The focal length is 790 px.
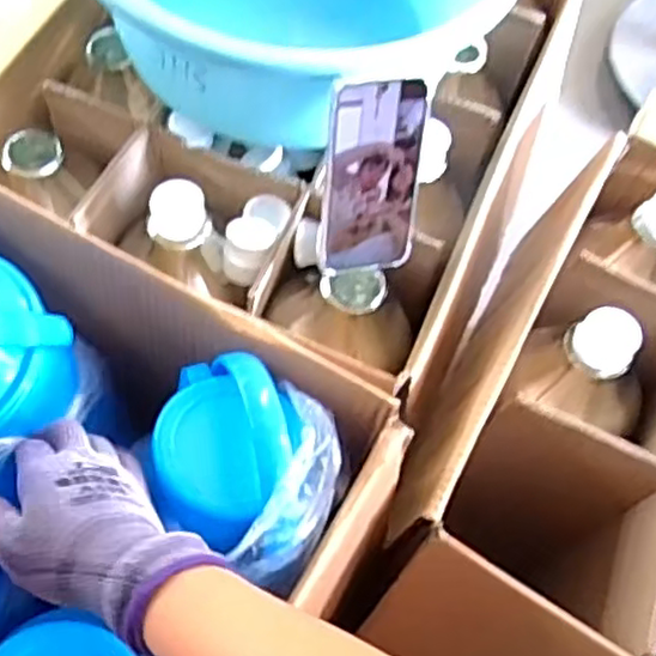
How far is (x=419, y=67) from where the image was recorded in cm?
72.7

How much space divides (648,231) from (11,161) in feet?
1.844

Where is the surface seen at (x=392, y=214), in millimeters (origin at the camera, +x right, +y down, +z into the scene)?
(49, -88, 644)

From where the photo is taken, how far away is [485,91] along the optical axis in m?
0.848

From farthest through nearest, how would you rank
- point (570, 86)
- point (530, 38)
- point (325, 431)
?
point (570, 86) → point (530, 38) → point (325, 431)

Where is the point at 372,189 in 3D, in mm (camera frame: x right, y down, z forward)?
(33, -105, 626)

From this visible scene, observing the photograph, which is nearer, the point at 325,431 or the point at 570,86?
the point at 325,431

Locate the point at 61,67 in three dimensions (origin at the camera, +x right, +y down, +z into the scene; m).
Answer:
(-0.265, -0.257, 0.788)

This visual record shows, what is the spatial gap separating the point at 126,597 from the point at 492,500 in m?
0.454

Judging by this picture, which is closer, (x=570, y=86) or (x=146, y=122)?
(x=146, y=122)

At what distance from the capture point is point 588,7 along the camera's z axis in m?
1.451

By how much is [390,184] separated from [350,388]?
0.613ft

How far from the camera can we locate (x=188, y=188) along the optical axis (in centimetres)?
66.0

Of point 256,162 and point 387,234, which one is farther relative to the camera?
point 256,162

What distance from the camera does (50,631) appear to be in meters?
0.420

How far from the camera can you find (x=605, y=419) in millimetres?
705

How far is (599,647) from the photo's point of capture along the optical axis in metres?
0.523

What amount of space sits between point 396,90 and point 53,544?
39.4cm

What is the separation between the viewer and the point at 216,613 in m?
0.335

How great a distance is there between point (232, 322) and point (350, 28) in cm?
43.5

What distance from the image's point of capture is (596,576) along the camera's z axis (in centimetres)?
67.9

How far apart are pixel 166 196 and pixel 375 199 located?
0.561 feet

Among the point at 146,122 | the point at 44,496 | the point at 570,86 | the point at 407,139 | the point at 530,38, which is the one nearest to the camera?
the point at 44,496
